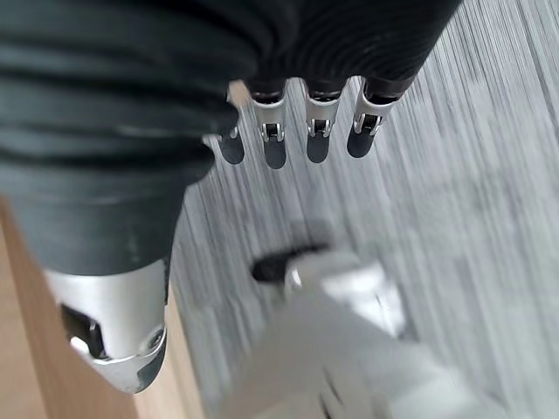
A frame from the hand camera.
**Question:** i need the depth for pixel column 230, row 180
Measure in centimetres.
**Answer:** 59.3 cm.

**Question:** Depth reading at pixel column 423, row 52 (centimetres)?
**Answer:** 7.9 cm.

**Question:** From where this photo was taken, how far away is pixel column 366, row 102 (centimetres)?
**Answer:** 13.5 cm.

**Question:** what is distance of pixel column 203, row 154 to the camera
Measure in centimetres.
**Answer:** 6.3 cm.

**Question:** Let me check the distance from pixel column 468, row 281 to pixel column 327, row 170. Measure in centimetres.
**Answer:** 32.7 cm.

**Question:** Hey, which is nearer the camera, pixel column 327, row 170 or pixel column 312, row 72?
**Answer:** Pixel column 312, row 72.

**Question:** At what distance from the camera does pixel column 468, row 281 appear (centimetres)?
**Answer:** 50.2 cm.

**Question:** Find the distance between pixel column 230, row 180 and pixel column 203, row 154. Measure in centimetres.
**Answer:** 54.0 cm.

